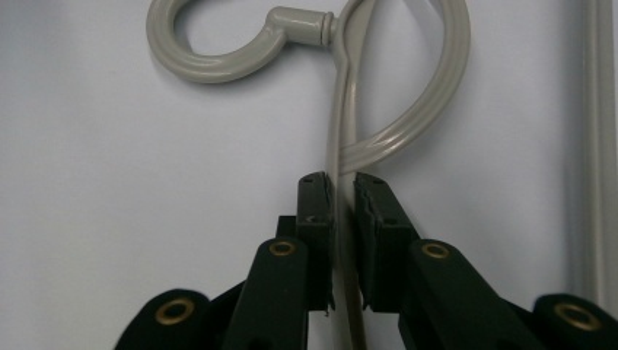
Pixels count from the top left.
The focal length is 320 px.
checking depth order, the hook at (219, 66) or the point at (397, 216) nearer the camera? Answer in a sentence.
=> The point at (397, 216) is the nearer one.
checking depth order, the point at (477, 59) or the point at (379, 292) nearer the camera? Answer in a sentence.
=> The point at (379, 292) is the nearer one.
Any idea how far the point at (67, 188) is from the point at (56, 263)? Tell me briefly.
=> Around 2.9 centimetres.
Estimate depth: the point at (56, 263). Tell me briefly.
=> 11.6 centimetres or so.
